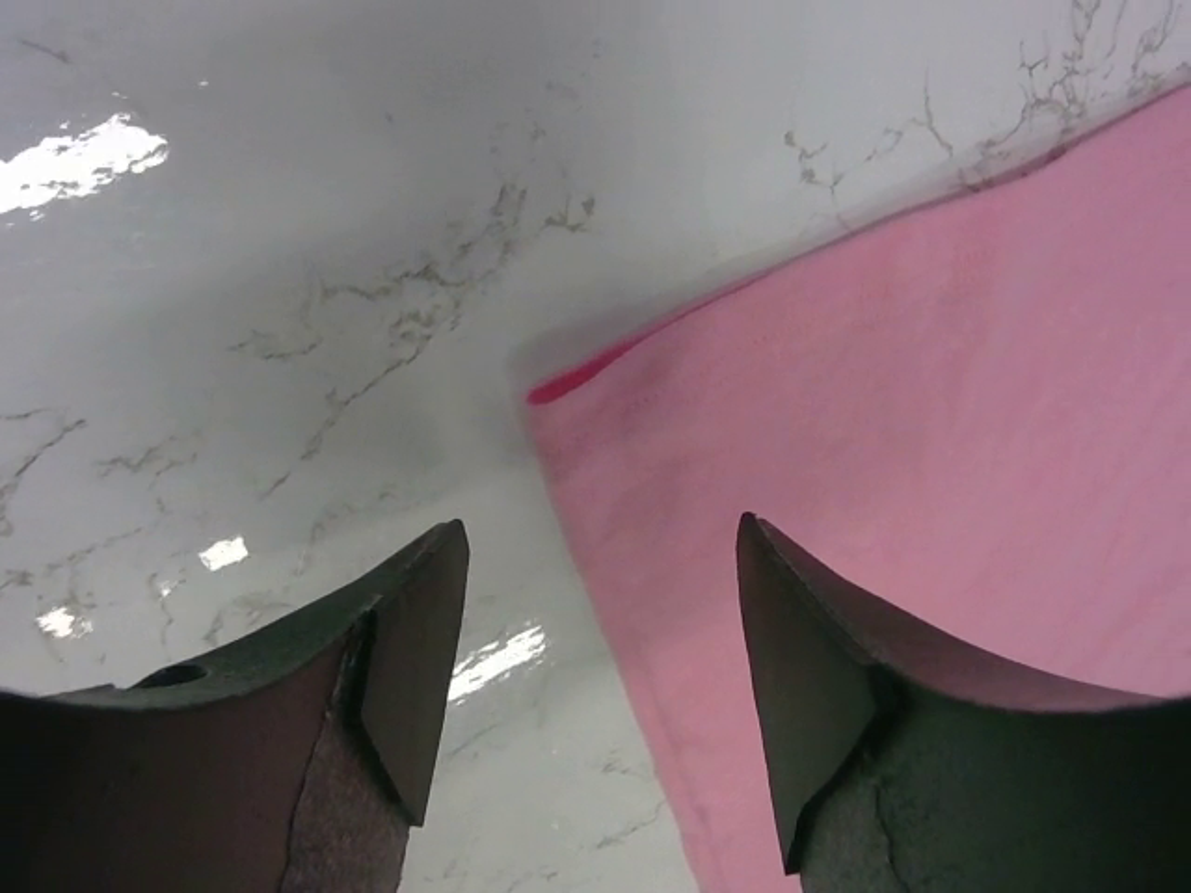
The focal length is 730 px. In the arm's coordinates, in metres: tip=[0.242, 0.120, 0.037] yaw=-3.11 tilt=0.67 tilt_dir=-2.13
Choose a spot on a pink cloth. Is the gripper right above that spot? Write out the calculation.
Pink cloth: pixel (950, 399)
Going straight down, the gripper lands at: (550, 491)
Gap right in the picture ~ 0.126 m
Gap up in the picture ~ 0.008 m
Picture right, in the arm's axes = (cos(yaw), sin(yaw)) = (cos(-3.11), sin(-3.11)) = (-1.000, -0.032)
Picture up, in the arm's axes = (-sin(yaw), cos(yaw)) = (0.032, -1.000)
Move = gap right * picture right + gap up * picture up = 0.126 * (-1.000, -0.032) + 0.008 * (0.032, -1.000) = (-0.126, -0.012) m
Target = tip + move = (0.242, 0.120) + (-0.126, -0.012) = (0.116, 0.108) m
Length of the move = sqrt((-0.126)**2 + (-0.012)**2) = 0.127 m
Lined up (within 0.02 m)? 0.127 >= 0.02, so no
